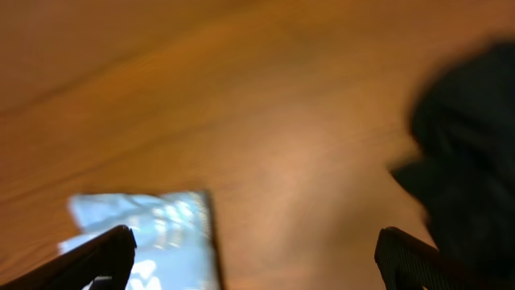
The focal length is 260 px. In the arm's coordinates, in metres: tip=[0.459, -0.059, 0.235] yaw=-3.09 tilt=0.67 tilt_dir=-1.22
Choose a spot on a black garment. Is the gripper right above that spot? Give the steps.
Black garment: pixel (460, 180)
Spot straight below the gripper: (298, 210)
Gap right in the picture ≈ 0.172 m
Gap up in the picture ≈ 0.034 m
Picture right, in the arm's axes = (cos(yaw), sin(yaw)) = (cos(-3.09), sin(-3.09)) = (-0.999, -0.052)
Picture up, in the arm's axes = (-sin(yaw), cos(yaw)) = (0.052, -0.999)
Move = gap right · picture right + gap up · picture up = 0.172 · (-0.999, -0.052) + 0.034 · (0.052, -0.999) = (-0.170, -0.043) m
Target = tip + move = (0.459, -0.059) + (-0.170, -0.043) = (0.289, -0.102) m
Distance to move = √((-0.170)² + (-0.043)²) = 0.175 m
Lined up (within 0.02 m)? 0.175 ≥ 0.02, so no
